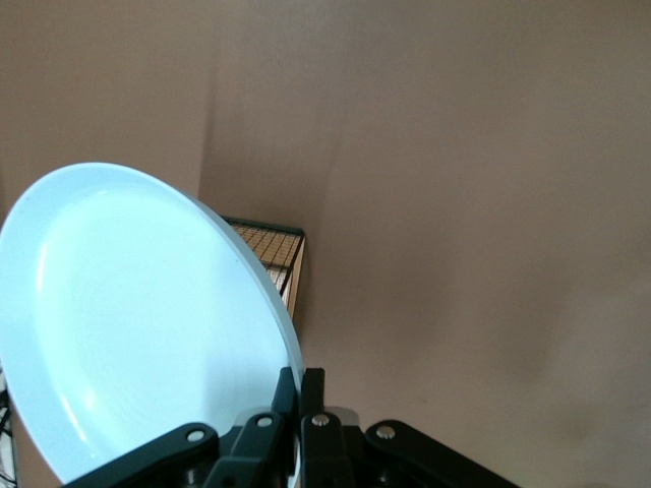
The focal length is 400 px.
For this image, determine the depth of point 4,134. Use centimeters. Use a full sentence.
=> The depth of point 4,134 is 53.3 cm.
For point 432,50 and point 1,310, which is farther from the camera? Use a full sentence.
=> Seen from the camera, of point 432,50 and point 1,310 the further one is point 432,50.
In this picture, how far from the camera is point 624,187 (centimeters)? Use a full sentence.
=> Along the camera's viewing axis, point 624,187 is 51.9 cm out.
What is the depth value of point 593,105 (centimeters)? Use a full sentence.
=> The camera sees point 593,105 at a depth of 49.3 cm.
